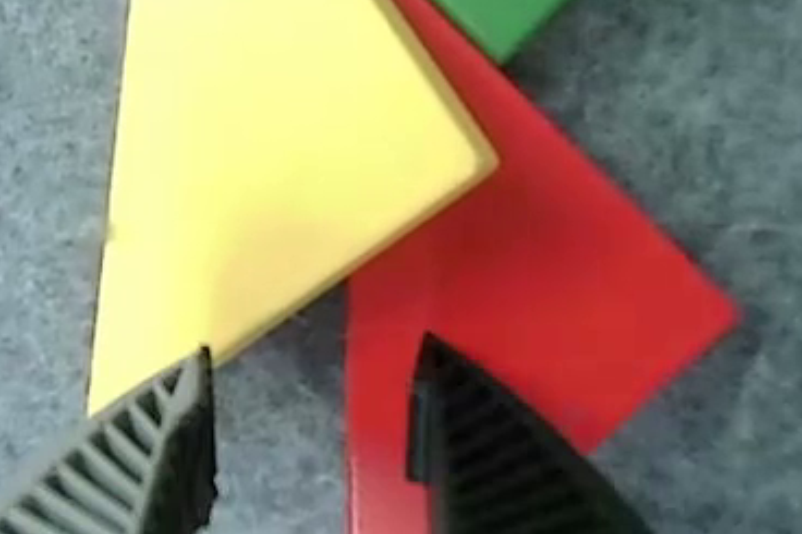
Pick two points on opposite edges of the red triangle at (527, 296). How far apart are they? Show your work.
True size ≈ 4.7 cm
Endpoints: (348, 292), (730, 301)
Size in the image = sqrt((730 - 348)^2 + (301 - 292)^2) = 382 px
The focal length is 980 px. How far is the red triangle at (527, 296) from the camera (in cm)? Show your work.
Distance from the camera = focal length * true size / size in the image = 980 * 4.7 / 382 = 12.1 cm
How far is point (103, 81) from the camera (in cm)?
13.6
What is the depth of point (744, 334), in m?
0.130
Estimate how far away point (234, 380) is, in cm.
14.0
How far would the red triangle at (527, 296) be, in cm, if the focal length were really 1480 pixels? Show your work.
Distance from the camera = focal length * true size / size in the image = 1480 * 4.7 / 382 = 18.2 cm
